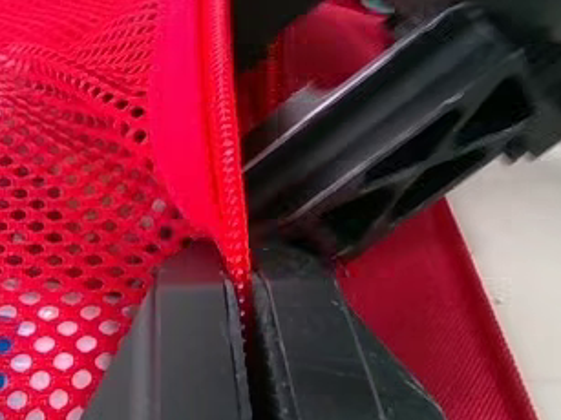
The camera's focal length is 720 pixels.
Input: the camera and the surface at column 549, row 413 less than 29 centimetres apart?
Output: Yes.
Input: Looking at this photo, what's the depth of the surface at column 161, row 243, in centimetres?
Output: Approximately 11.2 centimetres.
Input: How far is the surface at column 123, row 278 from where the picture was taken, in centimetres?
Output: About 10.6 centimetres from the camera.
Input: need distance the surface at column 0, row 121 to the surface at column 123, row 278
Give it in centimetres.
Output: Straight line: 4.6 centimetres.
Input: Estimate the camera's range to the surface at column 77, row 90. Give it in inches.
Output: Close to 5.5 inches.
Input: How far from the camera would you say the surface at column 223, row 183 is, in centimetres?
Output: Its depth is about 9.2 centimetres.
